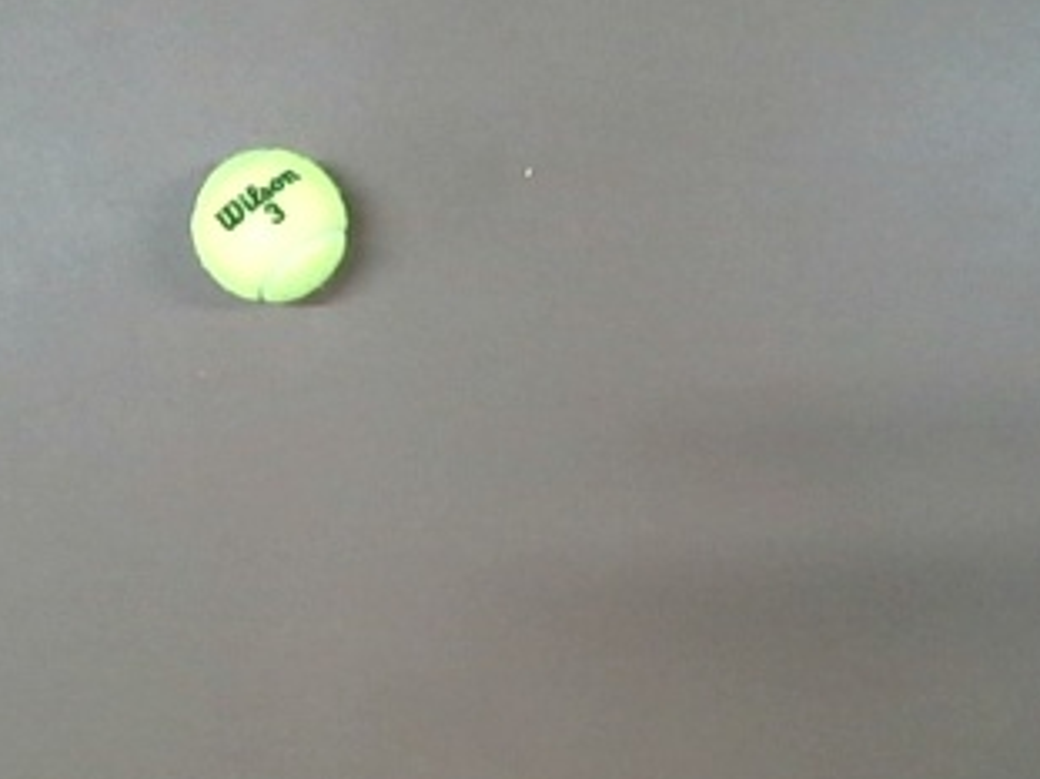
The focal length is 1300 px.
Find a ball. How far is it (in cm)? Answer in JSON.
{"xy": [269, 215], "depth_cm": 55.7}
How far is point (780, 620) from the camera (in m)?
0.641
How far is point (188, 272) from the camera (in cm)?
61.9
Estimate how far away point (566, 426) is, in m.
0.629
